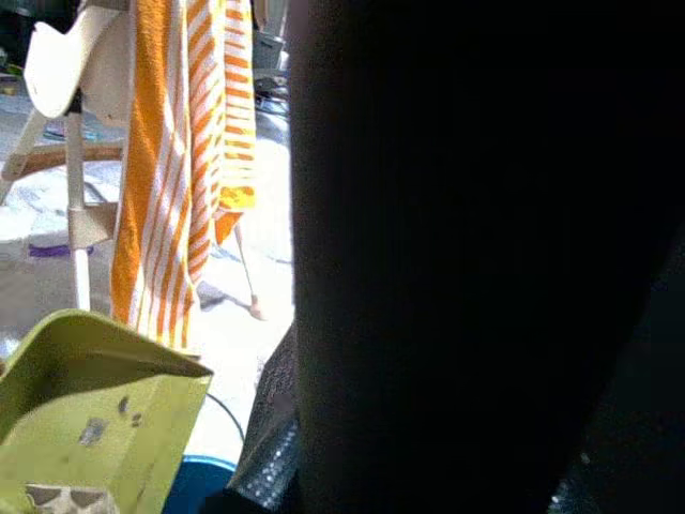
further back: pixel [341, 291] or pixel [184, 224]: pixel [184, 224]
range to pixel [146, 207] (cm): 86.6
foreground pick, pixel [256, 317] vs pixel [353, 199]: pixel [353, 199]
